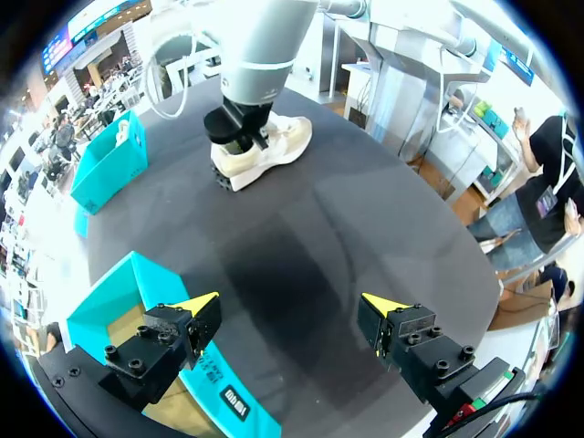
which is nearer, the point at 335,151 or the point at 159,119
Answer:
the point at 335,151
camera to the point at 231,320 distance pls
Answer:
about 302mm
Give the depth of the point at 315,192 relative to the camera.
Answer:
about 424mm
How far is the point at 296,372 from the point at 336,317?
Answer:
about 124mm
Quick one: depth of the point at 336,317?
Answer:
about 303mm
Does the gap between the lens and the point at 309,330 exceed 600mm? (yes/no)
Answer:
no
